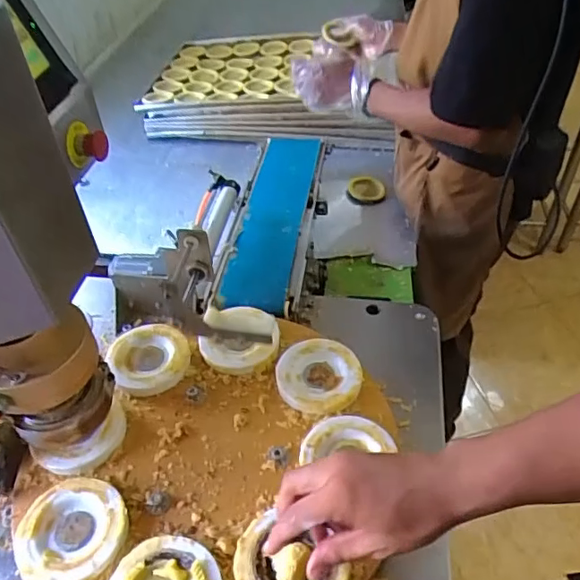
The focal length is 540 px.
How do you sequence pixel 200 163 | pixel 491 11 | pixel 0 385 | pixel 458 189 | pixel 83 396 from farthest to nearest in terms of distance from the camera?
pixel 200 163 > pixel 458 189 > pixel 491 11 > pixel 83 396 > pixel 0 385

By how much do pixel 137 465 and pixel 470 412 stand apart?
1.246 m

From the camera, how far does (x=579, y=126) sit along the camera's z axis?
5.002 ft

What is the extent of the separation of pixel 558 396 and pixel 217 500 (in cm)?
139.1

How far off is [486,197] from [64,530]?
75.1 centimetres

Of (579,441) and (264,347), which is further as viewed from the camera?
(264,347)

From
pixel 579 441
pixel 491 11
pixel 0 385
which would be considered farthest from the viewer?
pixel 491 11

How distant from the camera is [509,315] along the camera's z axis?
1755mm

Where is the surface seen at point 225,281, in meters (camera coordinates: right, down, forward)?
(-0.093, -0.012, 0.763)

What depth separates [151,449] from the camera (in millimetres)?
580

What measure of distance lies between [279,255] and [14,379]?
1.383 ft

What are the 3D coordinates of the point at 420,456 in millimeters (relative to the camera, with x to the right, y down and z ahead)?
(103, 132, 424)

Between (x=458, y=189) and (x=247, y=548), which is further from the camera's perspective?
(x=458, y=189)

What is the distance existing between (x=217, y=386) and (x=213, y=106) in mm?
740

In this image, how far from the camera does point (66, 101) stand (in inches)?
25.92

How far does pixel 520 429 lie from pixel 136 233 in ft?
2.469

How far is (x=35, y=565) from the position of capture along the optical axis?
19.01 inches

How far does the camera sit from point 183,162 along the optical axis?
1185 mm

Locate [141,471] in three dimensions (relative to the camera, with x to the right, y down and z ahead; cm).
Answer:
(-15.6, 19.1, 56.4)

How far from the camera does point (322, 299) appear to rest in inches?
31.83

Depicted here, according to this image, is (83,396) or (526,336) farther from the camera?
(526,336)

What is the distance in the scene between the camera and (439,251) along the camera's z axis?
0.963 m

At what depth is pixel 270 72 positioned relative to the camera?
129.6cm
